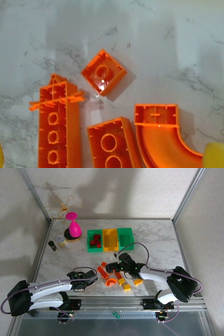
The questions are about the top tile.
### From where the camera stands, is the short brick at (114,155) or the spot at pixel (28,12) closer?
short brick at (114,155)

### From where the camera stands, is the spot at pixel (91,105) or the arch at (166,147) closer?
arch at (166,147)

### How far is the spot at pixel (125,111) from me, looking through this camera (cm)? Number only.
18.0

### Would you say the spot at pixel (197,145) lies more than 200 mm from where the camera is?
No.

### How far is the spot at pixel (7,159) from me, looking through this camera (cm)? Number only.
21.7

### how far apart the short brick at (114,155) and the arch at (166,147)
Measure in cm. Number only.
3.7

